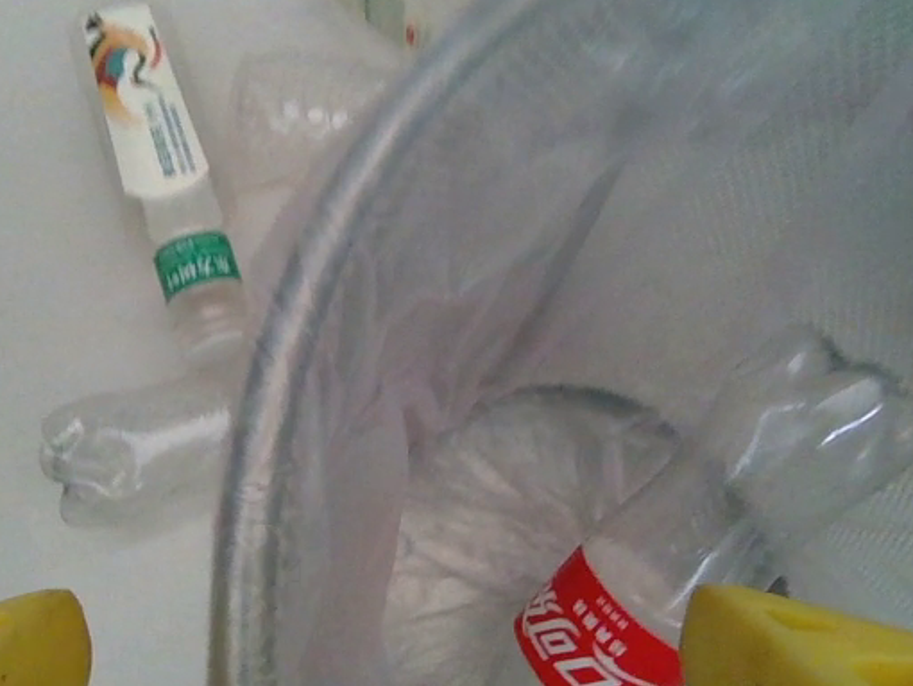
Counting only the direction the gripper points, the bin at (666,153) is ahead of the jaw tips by 139 millimeters.
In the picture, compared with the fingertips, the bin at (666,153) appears higher.
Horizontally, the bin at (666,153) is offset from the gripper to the right.
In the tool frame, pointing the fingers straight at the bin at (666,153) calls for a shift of 82 millimeters right and 39 millimeters up.
